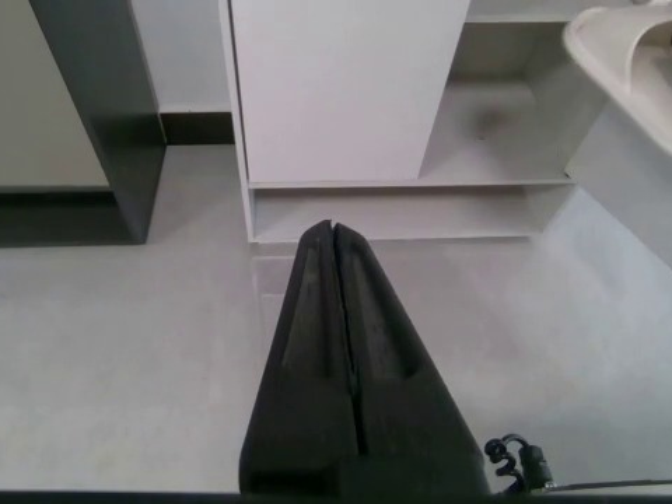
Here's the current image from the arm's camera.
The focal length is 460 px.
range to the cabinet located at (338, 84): 54.1 centimetres
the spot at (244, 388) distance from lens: 61.0 centimetres
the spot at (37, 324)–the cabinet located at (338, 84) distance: 54.7 centimetres
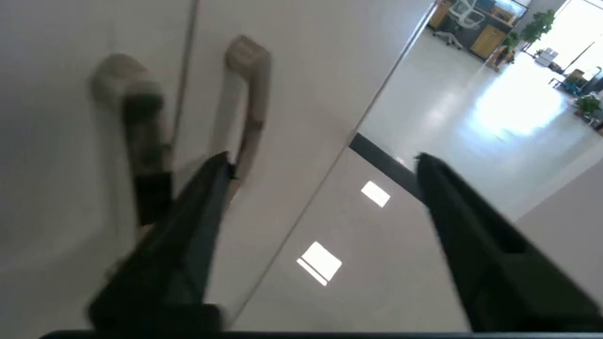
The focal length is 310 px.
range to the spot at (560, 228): 100.0 centimetres
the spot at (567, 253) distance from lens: 101.2 centimetres
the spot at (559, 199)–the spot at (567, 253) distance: 20.0 centimetres
